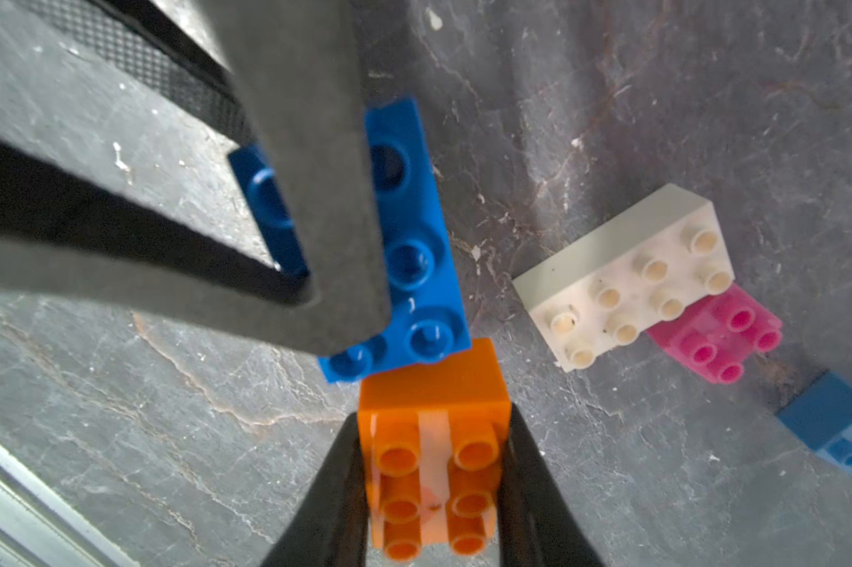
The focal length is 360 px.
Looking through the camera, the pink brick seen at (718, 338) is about 5.2 inches away.
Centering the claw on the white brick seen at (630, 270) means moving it 2.6 inches right and 1.0 inches up.
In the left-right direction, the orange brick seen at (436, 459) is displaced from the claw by 0.1 inches right.
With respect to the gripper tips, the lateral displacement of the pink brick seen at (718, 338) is 4.3 inches right.
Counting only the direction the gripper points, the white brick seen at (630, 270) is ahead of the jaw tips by 1.5 inches.
